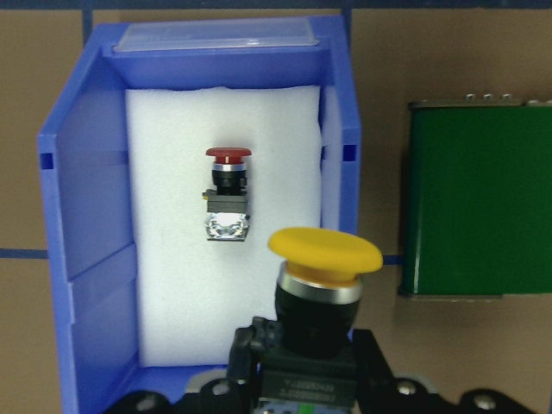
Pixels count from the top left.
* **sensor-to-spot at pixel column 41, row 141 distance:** 25.4 cm.
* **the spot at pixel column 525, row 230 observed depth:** 32.4 cm.
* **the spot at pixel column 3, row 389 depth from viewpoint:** 42.5 cm.
